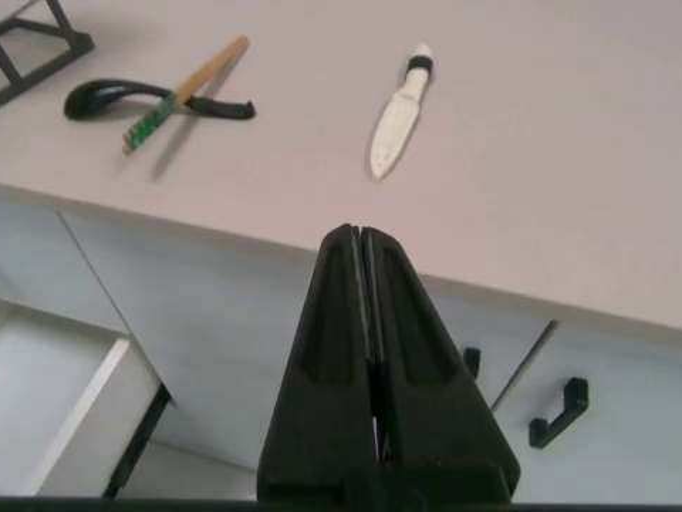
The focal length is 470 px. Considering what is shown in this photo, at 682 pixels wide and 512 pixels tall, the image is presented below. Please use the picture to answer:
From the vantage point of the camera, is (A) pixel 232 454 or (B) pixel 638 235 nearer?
(B) pixel 638 235

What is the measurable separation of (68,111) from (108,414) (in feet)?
1.173

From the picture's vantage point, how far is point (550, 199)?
340mm

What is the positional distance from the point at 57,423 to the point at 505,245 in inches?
23.75

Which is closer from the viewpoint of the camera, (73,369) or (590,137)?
(590,137)

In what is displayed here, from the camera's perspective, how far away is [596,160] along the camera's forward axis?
14.81 inches

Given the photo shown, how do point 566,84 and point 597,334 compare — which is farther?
point 566,84

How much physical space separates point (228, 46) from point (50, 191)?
0.228 meters

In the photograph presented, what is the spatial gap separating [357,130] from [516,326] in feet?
0.644

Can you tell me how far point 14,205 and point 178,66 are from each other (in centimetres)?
19.6

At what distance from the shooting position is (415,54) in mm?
465

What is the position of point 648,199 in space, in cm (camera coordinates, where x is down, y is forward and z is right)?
(-4.2, 35.0, 22.8)

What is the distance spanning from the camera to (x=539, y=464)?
0.529 m

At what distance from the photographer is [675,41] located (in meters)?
0.541

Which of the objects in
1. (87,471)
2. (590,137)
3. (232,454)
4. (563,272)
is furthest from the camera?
(232,454)

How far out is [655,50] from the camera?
52.0 centimetres

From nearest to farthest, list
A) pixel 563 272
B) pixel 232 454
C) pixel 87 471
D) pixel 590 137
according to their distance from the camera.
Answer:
pixel 563 272
pixel 590 137
pixel 87 471
pixel 232 454

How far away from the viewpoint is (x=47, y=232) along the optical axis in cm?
38.1

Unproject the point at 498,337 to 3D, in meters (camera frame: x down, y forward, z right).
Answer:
(0.061, 0.349, 0.116)

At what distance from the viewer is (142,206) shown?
311 millimetres

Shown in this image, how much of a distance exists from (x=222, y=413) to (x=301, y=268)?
41.7 cm

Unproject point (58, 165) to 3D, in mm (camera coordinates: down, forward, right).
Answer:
(-67, 336, -209)

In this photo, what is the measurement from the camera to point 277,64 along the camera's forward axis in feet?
1.494
